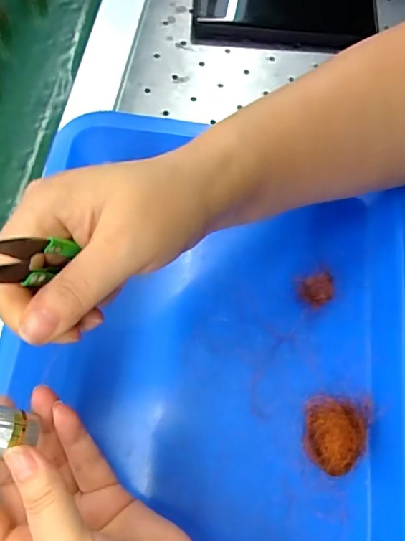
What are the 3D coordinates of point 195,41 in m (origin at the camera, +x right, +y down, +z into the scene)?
(-0.007, -0.201, 0.450)

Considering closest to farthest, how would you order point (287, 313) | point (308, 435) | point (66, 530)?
point (66, 530) → point (308, 435) → point (287, 313)

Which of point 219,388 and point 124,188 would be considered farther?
point 219,388

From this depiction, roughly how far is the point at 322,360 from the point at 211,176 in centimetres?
15.3

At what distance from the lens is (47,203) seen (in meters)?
0.187

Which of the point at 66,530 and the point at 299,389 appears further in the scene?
the point at 299,389

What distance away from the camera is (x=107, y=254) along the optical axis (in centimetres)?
18.5

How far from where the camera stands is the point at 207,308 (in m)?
0.319

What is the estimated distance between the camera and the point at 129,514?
206 millimetres

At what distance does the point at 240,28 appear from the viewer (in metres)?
0.438

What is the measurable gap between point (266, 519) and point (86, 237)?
196 mm

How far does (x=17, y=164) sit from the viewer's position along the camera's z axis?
38.1 cm

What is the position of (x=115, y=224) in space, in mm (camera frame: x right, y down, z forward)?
(-34, -17, 187)

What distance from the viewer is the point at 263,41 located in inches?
17.63

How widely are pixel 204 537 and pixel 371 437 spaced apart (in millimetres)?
118

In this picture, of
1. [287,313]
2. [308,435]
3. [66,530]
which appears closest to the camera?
[66,530]

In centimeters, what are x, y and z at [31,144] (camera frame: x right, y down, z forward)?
(-13.7, -9.9, 38.8)

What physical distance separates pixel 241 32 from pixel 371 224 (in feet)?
0.722

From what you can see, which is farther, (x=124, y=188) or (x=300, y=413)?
(x=300, y=413)

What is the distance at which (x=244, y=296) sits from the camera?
32.4cm

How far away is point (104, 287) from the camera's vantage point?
0.187 metres

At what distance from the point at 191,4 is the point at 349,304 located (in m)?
0.321

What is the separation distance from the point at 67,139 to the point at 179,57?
0.141 metres
